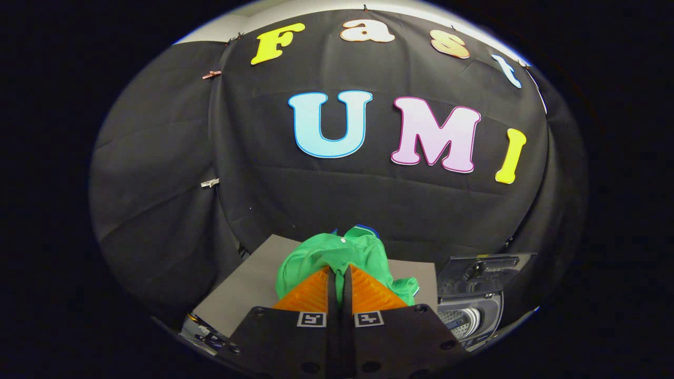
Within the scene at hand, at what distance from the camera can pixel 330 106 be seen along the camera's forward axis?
58.9cm

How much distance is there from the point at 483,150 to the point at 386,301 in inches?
30.53

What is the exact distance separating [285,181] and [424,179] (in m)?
0.617

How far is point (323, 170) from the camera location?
0.709 meters

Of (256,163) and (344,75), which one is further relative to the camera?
(256,163)

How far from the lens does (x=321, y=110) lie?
0.601 m

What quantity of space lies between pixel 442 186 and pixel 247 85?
1.085 meters

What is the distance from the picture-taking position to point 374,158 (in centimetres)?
64.5

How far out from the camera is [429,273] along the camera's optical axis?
0.284 meters

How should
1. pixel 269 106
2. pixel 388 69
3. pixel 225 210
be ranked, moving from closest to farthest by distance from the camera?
pixel 388 69 < pixel 269 106 < pixel 225 210

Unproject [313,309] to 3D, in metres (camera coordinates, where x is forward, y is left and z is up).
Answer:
(0.073, 0.017, -0.078)

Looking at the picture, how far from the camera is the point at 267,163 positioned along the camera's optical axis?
29.41 inches

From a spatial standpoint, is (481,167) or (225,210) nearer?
(481,167)

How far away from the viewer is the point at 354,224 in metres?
0.790

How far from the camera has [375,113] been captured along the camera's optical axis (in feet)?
1.871

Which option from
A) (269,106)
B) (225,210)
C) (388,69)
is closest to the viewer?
(388,69)

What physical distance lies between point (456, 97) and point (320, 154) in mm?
653

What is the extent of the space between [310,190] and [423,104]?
0.638 metres

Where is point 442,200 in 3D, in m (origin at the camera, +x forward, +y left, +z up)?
(0.651, -0.439, -0.045)

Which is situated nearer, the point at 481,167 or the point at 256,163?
the point at 481,167

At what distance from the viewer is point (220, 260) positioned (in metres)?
0.788

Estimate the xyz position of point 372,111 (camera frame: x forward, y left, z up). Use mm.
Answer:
(568, -116, 350)

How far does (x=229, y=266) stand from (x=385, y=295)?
1.199m
